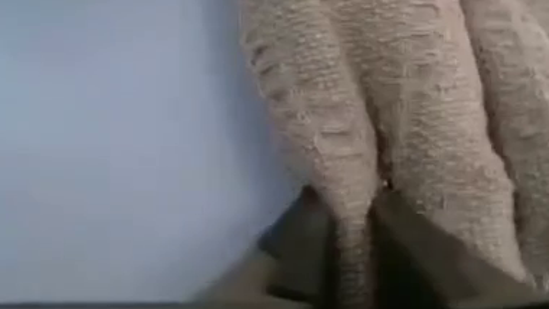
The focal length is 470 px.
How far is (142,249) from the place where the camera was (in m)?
0.09

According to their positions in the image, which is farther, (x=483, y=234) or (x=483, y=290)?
(x=483, y=234)

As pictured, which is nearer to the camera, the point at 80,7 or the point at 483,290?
the point at 483,290

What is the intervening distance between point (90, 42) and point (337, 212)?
61 millimetres

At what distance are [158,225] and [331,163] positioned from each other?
3.5 centimetres

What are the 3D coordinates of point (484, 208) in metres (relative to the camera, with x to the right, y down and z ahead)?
(0.044, 0.011, 0.096)

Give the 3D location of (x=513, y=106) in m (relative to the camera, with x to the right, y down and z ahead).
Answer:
(0.054, -0.011, 0.102)

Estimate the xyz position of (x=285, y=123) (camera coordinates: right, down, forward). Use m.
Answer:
(0.002, -0.006, 0.094)

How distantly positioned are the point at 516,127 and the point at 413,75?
0.093ft

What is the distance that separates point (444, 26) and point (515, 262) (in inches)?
2.10

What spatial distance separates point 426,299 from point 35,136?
2.88 inches

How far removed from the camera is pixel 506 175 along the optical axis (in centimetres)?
10.1

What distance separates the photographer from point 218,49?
10.6cm

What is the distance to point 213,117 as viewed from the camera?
0.329 ft

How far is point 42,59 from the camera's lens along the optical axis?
3.68 inches

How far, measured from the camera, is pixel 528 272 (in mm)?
105

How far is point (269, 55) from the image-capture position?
96mm

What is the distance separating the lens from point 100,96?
0.09 metres

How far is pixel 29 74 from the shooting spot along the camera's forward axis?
9.2 centimetres

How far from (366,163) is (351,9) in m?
0.03

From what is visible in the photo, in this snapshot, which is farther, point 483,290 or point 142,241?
point 142,241
